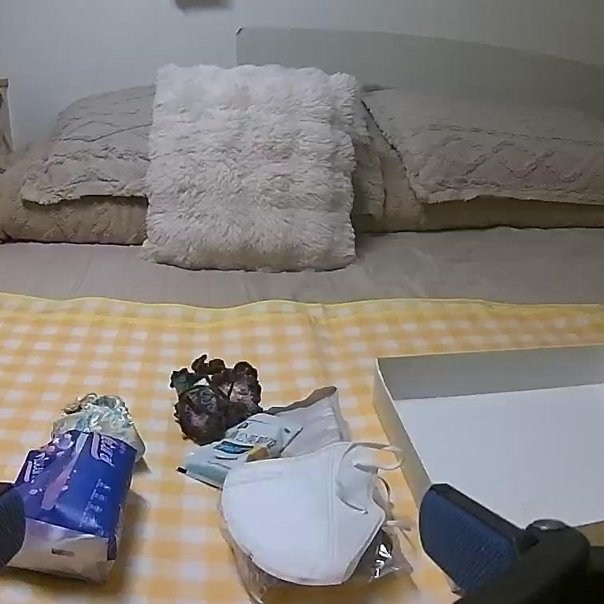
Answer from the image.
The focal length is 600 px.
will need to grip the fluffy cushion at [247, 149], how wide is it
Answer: roughly 34.8 centimetres
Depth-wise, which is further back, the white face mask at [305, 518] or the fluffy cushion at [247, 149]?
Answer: The fluffy cushion is further away.
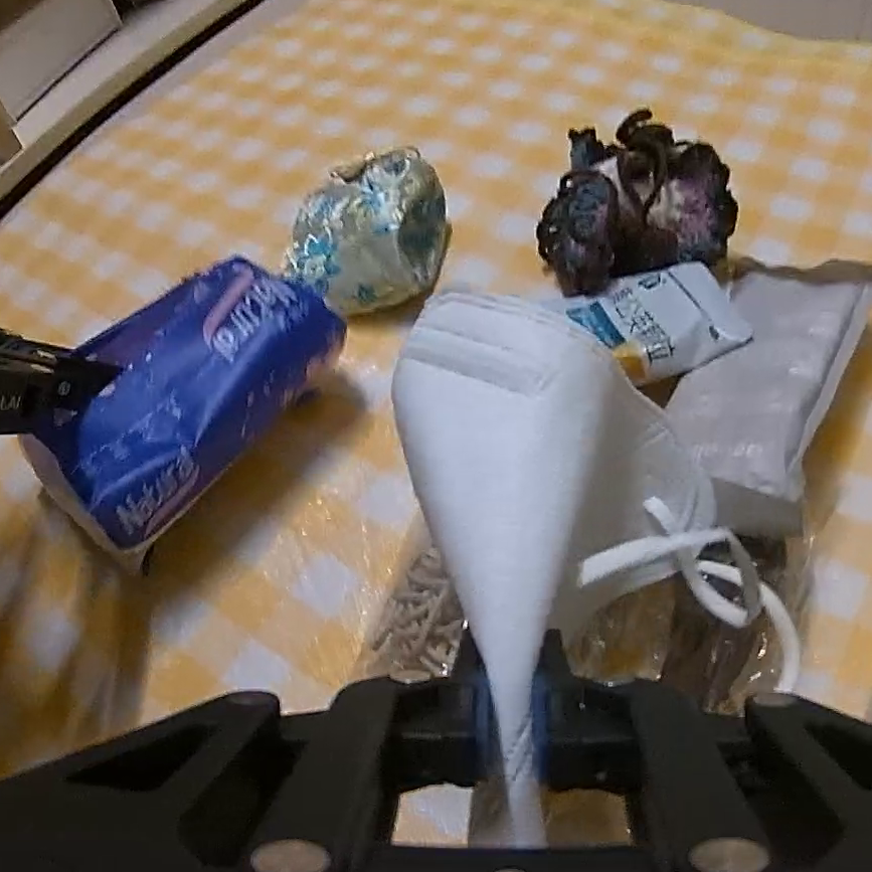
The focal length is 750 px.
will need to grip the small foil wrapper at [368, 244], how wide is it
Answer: roughly 7.7 centimetres
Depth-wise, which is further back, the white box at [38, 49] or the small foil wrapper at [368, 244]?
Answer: The white box is further away.
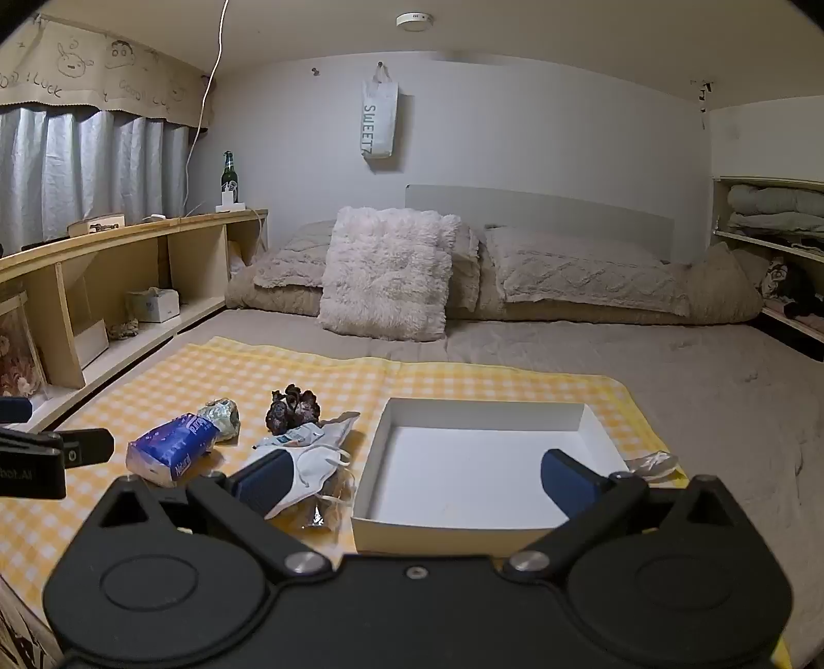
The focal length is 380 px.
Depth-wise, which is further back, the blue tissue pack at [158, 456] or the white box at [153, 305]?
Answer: The white box is further away.
